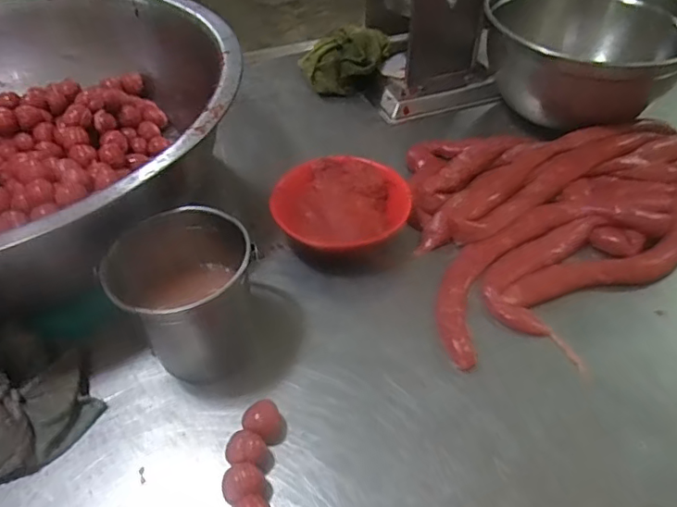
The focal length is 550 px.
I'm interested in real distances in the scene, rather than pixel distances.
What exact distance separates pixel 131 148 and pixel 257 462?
510 mm

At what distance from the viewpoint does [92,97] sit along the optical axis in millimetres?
778

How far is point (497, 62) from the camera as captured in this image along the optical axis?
81.6 centimetres

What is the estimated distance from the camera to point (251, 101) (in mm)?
940

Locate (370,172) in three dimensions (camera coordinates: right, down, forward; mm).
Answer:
(42, -105, 710)

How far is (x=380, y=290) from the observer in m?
0.65

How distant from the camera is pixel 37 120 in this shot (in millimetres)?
797

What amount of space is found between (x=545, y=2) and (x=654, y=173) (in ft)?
1.06

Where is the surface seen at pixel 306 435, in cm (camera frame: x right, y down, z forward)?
(-3.1, 17.4, 52.3)

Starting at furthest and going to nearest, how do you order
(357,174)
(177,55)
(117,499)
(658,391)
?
(177,55), (357,174), (658,391), (117,499)

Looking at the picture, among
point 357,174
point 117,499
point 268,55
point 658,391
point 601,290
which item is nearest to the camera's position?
point 117,499

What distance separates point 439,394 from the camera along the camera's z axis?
1.776 ft

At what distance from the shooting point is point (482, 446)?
50.4 cm

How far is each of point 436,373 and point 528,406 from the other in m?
0.09

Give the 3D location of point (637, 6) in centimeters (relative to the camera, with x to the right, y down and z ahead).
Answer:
(45.6, -37.6, 83.3)

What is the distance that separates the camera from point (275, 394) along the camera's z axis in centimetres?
55.5

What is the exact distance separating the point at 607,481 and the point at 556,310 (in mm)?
180

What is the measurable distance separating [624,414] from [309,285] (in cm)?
35.9

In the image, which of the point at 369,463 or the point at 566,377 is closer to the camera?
the point at 369,463

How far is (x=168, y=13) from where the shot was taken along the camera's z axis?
81.0 centimetres

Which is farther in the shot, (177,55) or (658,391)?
(177,55)

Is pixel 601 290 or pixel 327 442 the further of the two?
pixel 601 290

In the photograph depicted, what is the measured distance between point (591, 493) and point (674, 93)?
2.374 ft
